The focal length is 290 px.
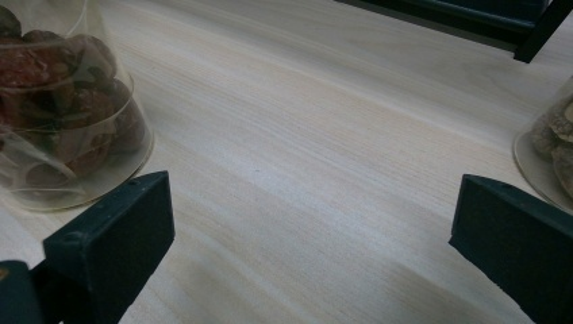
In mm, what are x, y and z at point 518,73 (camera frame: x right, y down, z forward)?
(147, -56, 185)

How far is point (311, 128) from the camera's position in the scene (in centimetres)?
15.0

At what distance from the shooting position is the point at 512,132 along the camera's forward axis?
0.152 metres

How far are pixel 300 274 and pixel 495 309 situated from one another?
66 mm

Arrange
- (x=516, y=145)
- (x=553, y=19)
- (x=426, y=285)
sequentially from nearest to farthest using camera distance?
(x=426, y=285), (x=516, y=145), (x=553, y=19)

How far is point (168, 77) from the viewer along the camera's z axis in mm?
174

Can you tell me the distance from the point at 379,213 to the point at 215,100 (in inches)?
4.07

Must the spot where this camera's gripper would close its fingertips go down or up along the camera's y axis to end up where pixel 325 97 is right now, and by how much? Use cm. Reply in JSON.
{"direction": "up", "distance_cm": 4.2}

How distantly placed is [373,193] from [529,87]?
13.4cm

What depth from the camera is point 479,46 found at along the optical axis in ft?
0.671

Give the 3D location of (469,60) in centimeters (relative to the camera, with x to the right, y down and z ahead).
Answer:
(12.2, -6.7, 19.3)

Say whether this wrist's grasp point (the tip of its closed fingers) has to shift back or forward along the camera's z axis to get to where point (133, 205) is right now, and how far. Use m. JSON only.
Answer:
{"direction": "back", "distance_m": 0.051}

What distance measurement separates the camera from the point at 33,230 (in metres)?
0.112

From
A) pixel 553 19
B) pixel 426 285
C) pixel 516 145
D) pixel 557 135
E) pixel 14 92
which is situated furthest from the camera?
pixel 553 19

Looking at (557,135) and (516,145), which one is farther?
(516,145)

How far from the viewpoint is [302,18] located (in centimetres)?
22.4

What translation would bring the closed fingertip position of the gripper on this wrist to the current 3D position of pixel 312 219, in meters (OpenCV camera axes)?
(0.002, 0.017, 0.006)

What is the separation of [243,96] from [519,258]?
138 mm

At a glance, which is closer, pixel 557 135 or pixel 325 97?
pixel 557 135

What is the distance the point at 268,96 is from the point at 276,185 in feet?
0.198

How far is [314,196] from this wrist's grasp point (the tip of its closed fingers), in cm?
1.5

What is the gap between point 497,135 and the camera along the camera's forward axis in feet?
0.492

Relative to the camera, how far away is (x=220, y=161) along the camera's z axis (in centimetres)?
13.6

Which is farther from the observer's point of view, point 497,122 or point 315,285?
point 497,122

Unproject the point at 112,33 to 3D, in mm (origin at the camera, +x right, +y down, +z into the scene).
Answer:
(-123, -91, 207)

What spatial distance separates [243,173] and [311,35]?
0.127 metres

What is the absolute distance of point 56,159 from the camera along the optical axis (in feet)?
0.325
